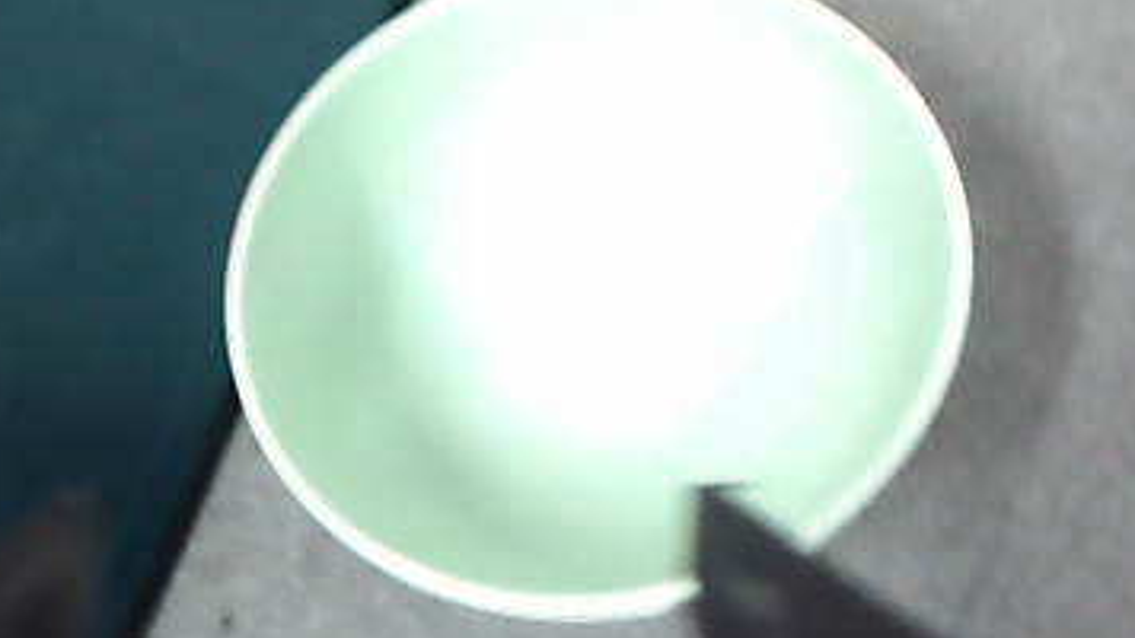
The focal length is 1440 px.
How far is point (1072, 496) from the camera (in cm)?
27.5
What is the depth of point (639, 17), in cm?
30.4
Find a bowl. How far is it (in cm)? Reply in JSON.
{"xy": [607, 240], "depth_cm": 33.1}
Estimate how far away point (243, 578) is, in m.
0.31
